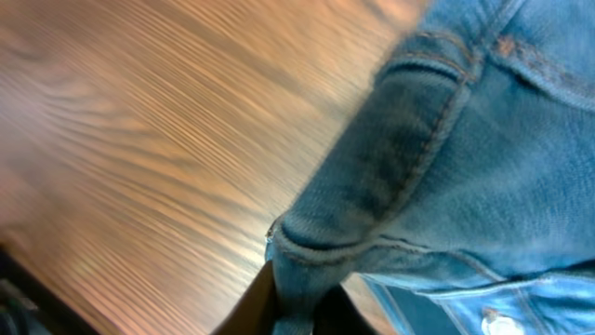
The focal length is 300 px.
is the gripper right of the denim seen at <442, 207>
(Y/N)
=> N.
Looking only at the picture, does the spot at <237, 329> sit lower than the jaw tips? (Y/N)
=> Y.
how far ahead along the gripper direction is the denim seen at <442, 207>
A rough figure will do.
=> About 3 inches.
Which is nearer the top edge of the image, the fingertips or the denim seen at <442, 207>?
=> The denim seen at <442, 207>.
